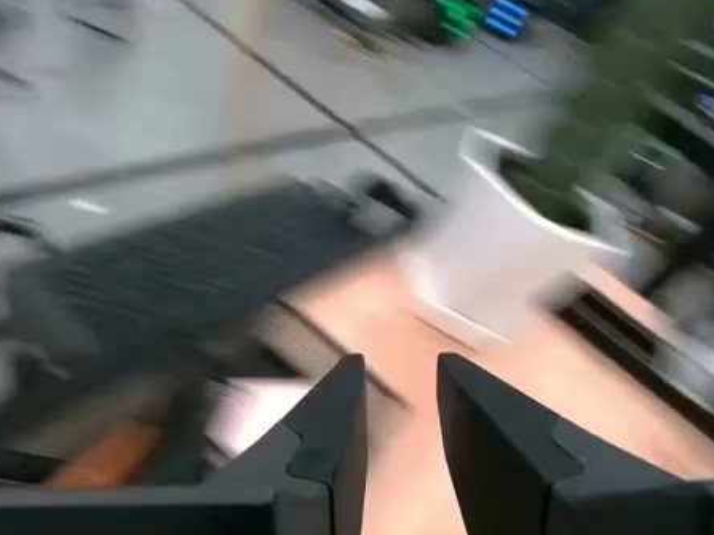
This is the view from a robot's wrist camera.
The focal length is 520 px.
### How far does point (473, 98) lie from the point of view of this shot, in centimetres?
391 cm

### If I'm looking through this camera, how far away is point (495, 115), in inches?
149 in

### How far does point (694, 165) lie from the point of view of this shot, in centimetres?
106 cm

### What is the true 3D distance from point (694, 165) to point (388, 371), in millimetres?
981 mm

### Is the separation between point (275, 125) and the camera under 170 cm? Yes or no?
No

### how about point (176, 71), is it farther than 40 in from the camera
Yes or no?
Yes

